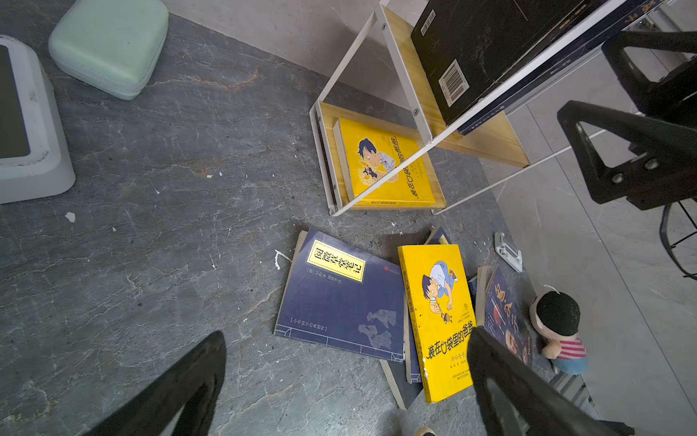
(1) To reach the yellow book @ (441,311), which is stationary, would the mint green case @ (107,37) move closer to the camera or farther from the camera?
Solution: Farther
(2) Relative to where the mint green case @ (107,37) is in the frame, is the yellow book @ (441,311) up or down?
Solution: Down
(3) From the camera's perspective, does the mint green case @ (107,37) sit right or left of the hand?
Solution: Left
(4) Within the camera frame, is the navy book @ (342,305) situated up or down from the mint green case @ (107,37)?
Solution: Down
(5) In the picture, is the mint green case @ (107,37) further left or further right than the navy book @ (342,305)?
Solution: Left
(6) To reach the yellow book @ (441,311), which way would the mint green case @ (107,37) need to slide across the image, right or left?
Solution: Right
